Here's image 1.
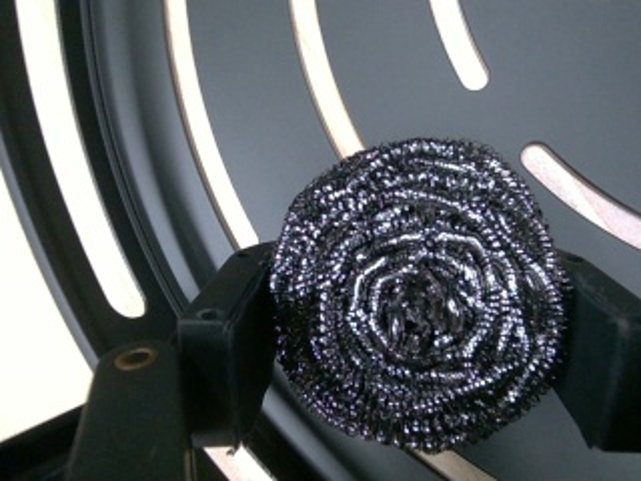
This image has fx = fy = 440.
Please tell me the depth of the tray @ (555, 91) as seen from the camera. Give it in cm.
11.5 cm
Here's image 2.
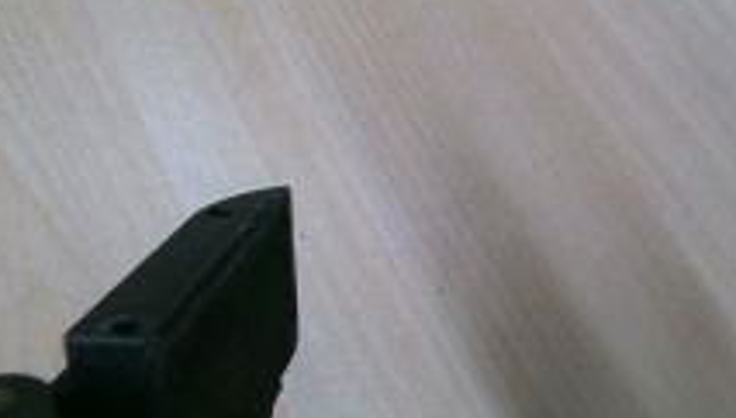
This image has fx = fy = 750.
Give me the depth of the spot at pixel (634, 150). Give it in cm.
13.9 cm
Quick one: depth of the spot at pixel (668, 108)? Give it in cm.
13.8 cm
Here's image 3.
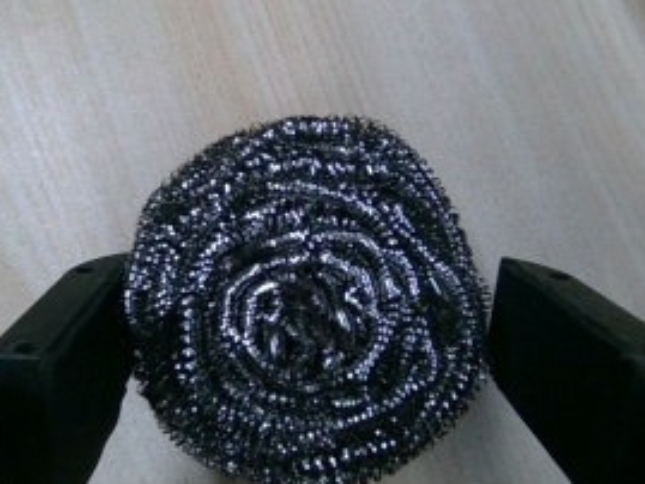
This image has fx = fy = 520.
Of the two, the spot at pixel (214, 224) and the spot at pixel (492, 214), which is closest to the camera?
the spot at pixel (214, 224)
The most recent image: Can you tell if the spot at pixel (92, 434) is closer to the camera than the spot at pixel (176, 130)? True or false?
true
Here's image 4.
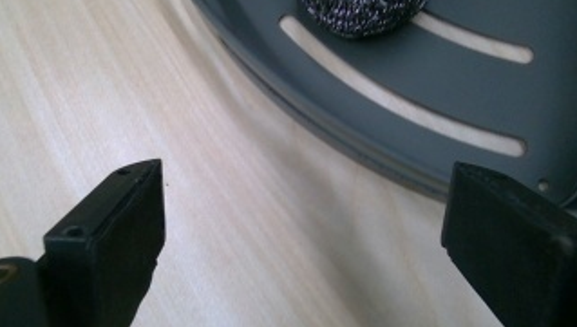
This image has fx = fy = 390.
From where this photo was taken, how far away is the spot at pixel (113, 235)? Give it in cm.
6.9 cm
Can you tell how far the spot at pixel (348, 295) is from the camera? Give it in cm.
16.4 cm
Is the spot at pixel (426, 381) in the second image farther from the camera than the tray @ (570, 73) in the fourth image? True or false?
false
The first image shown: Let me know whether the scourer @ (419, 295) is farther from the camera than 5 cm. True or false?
true
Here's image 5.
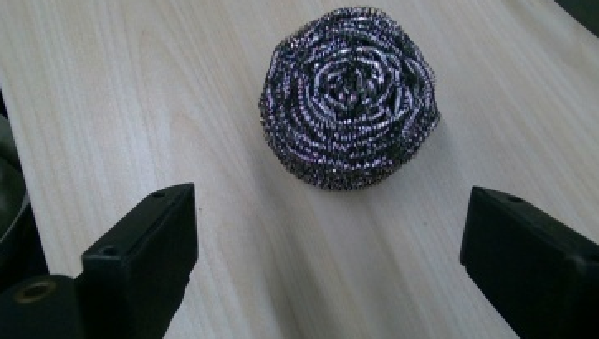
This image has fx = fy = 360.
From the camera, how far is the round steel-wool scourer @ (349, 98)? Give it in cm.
11.0 cm
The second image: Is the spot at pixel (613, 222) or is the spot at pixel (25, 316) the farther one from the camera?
the spot at pixel (25, 316)
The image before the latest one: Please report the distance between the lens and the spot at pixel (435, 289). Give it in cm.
16.2 cm
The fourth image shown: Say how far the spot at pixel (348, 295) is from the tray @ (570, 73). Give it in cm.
13.1 cm
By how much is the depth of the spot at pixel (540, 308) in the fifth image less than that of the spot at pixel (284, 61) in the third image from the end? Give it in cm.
4.6 cm
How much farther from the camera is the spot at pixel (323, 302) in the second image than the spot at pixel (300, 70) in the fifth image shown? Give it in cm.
3.9 cm
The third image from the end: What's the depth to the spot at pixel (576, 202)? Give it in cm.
11.9 cm
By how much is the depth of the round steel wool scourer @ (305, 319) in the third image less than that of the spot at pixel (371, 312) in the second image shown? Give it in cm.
7.6 cm
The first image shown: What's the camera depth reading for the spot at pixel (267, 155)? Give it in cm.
13.4 cm
